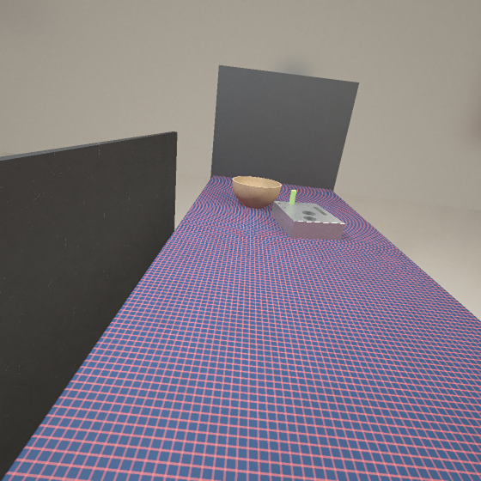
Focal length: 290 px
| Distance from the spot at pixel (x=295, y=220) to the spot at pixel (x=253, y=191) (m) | 0.21 |
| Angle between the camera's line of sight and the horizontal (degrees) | 22 |
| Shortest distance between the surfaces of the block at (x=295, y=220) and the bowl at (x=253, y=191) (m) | 0.03 |
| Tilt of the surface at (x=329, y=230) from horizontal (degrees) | 90 |
